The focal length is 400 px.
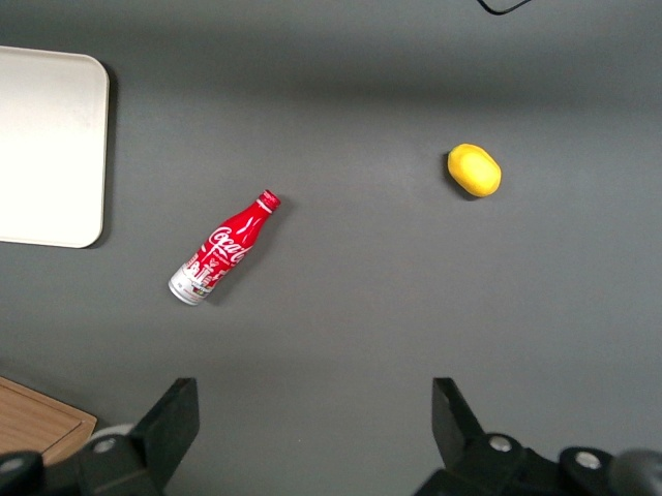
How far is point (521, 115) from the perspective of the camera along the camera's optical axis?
1.869 feet

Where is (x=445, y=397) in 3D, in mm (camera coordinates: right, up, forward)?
(34, -46, 122)

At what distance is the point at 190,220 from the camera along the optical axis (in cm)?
57.4

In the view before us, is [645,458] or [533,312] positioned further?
[533,312]

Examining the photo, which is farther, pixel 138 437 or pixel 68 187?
pixel 68 187

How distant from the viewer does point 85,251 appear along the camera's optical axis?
576 mm

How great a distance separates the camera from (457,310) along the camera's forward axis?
59.1cm

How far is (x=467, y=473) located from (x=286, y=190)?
1.704 feet

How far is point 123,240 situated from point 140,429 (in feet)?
1.758

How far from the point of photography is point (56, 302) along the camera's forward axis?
581 millimetres

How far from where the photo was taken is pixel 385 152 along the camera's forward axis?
0.571 meters

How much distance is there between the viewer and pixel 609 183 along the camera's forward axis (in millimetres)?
580

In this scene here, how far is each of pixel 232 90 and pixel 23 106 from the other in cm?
29.6

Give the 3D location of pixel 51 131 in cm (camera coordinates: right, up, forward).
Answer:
(-40.5, 16.7, 56.1)

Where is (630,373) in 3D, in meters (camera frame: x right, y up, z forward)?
(0.452, -0.192, 0.604)

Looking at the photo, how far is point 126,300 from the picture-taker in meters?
0.582

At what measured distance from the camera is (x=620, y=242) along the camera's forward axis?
1.927 ft

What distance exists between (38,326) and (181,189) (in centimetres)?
29.5

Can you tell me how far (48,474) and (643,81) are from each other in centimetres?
75.9

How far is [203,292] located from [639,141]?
0.665 meters
